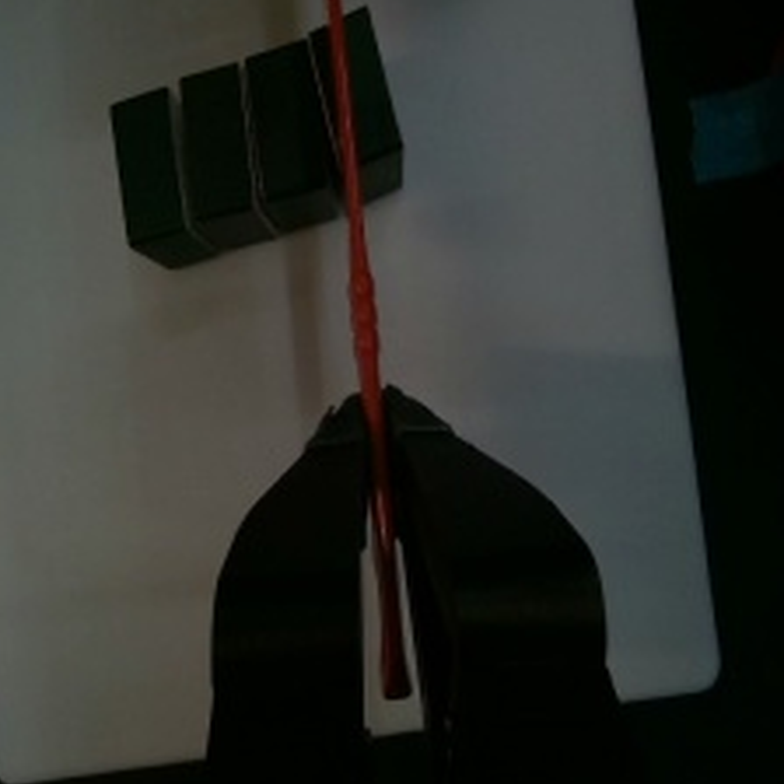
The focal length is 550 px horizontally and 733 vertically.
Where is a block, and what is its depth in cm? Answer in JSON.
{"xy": [155, 211], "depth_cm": 15.7}
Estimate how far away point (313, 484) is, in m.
0.10
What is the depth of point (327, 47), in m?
0.16
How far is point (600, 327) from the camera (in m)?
0.18
